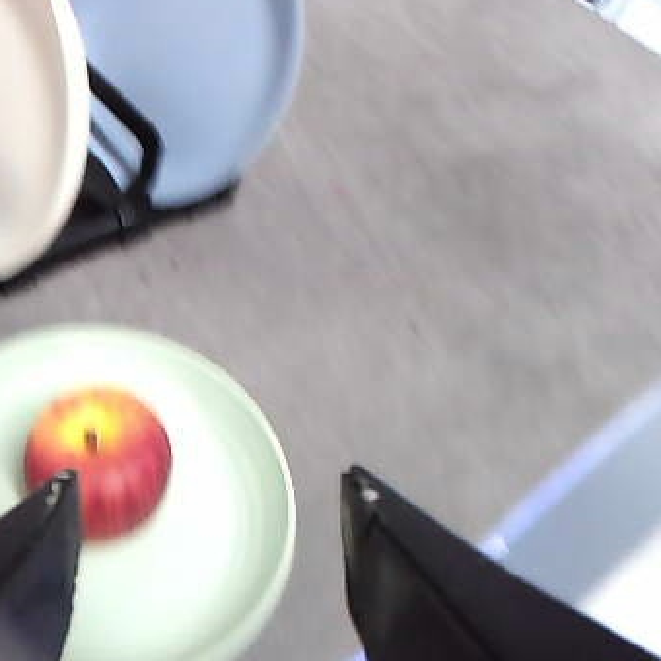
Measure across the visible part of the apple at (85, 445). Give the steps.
Real size ≈ 7.0 cm
Edge pixels: (46, 411), (156, 506)
Size in pixels = √((156 − 46)² + (506 − 411)²) = 145 px
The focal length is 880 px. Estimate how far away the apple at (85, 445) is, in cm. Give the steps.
Distance from the camera = focal length × real size / size in pixels = 880 × 7.0 / 145 = 42.5 cm
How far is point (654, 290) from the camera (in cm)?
66.1
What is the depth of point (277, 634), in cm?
43.8
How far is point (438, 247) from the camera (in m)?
0.645
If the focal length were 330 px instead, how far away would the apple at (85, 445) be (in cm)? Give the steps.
Distance from the camera = focal length × real size / size in pixels = 330 × 7.0 / 145 = 15.9 cm
